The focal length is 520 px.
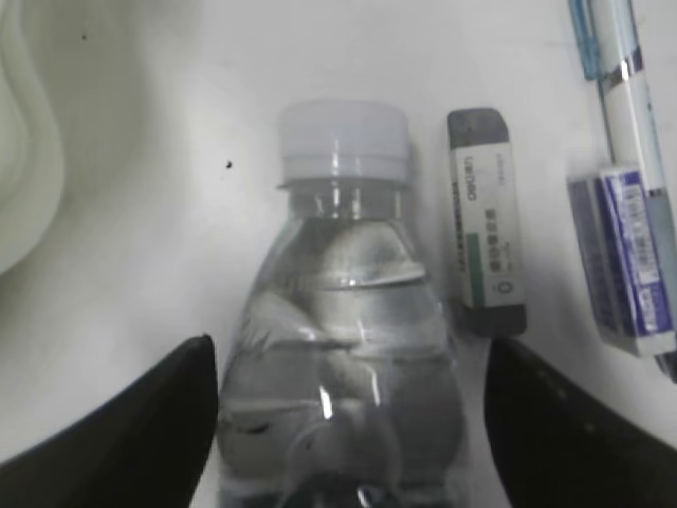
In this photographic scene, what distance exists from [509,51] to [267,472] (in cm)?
13.2

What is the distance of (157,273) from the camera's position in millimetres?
160

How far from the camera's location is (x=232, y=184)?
0.16m

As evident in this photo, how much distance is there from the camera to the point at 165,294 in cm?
16.0

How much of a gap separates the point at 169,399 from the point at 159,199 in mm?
82

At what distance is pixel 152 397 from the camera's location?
0.293 ft

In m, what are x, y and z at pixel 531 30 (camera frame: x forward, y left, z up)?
(0.157, -0.057, 0.061)

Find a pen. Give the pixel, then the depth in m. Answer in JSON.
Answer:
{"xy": [620, 62], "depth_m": 0.153}

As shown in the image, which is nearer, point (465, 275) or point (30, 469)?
point (30, 469)

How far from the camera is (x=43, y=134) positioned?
0.507 ft

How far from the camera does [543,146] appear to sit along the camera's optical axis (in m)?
0.16

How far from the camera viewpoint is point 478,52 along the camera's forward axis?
0.16 m

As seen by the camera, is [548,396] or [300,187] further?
[300,187]

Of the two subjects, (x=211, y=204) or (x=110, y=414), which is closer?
(x=110, y=414)

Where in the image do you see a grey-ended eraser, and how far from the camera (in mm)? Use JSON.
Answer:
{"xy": [486, 237], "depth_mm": 148}

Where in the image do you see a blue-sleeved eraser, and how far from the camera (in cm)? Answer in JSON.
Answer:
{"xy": [624, 259], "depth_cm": 14.1}

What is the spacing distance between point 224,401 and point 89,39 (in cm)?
11.5

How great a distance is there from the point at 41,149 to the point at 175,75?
4.4cm

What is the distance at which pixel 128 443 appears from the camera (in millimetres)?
77

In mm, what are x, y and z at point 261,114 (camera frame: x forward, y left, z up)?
(158, 24, 36)
